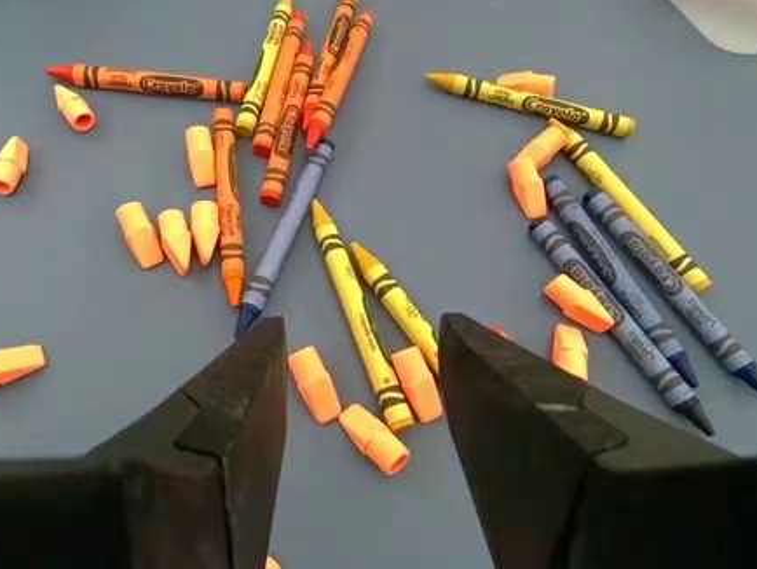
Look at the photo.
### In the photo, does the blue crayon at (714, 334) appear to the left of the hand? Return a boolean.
false

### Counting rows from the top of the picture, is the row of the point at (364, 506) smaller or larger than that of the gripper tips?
larger

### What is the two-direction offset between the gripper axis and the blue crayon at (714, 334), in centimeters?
13.6 centimeters right / 4.3 centimeters down

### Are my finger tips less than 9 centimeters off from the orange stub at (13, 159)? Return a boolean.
false

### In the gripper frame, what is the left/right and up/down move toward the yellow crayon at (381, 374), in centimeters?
1.4 centimeters right / 4.9 centimeters down

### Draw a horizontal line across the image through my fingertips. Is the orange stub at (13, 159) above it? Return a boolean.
true

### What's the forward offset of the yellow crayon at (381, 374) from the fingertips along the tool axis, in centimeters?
6.8 centimeters

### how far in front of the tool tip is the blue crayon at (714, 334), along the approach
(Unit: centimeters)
8.4 centimeters

